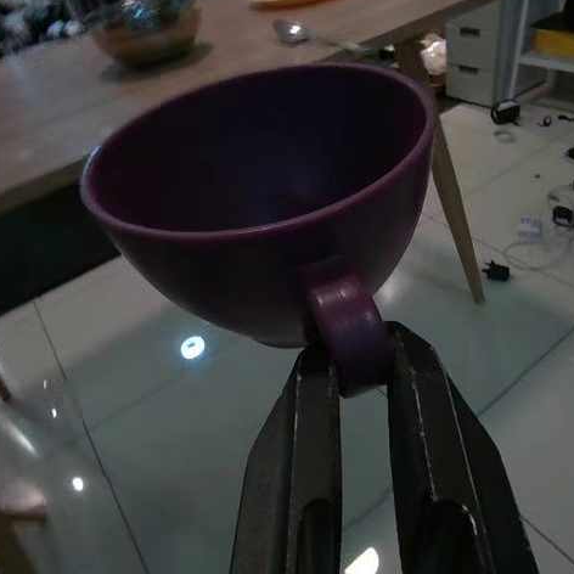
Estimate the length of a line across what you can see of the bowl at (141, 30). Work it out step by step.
True span ≈ 14.0 cm
Edge pixels: (96, 43), (200, 14)
Span in the image = sqrt((200 - 96)^2 + (43 - 14)^2) = 108 px
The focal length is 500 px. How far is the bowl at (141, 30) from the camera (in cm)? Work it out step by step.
Distance = focal length * true span / span in the image = 500 * 14.0 / 108 = 64.8 cm
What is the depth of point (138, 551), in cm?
84.8
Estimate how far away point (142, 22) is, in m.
0.62
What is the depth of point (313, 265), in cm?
9.9
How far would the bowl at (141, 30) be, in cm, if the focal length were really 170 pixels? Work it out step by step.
Distance = focal length * true span / span in the image = 170 * 14.0 / 108 = 22.0 cm
